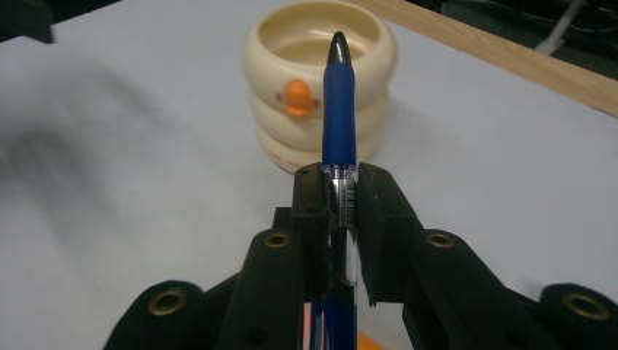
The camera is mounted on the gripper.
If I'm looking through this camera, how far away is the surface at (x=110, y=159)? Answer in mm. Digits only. 268
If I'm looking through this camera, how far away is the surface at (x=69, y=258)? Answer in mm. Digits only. 216
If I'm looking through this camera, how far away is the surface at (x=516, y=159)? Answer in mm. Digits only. 262
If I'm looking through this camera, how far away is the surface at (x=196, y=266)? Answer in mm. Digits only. 212
